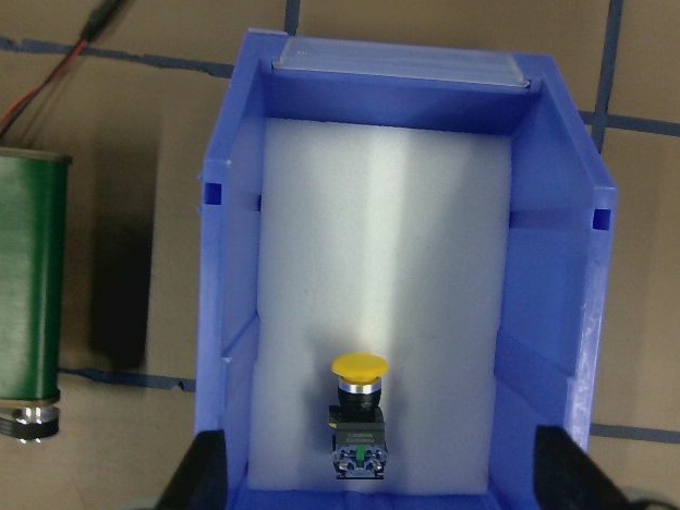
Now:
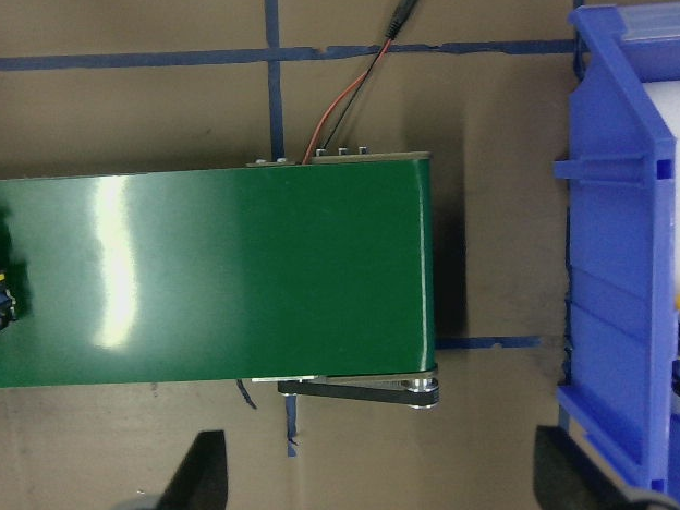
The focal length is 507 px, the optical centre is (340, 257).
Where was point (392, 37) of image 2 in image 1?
[88, 39]
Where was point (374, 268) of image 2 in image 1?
out of view
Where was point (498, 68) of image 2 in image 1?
[201, 88]
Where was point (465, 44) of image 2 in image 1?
[168, 58]
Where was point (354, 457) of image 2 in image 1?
[10, 494]
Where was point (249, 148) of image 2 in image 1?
out of view
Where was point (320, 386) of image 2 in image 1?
out of view
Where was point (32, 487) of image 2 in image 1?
out of view
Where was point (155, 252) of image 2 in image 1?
out of view
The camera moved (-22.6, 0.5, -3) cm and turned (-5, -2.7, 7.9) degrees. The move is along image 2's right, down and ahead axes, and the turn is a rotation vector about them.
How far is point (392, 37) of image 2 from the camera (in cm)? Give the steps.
In image 1: (88, 39)
Lens distortion: small
With the camera's turn undone = (88, 39) rotated by (5, 2.7, -7.9) degrees = (77, 27)
Parallax in x = 77 - 392 = -315 px
Pixels from centre = 77 - 340 = -263 px
Depth = (focal length × move right - pixels from centre × move ahead) / parallax = (507 × (-22.6) - (-263) × (-3)) / (-315) = (-11458.2 - 789) / (-315) = -12247.2 / (-315) = 38.9 cm
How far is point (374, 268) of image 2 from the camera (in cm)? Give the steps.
In image 1: out of view, so can't triangulate
Estimated depth ≈ 35.1 cm
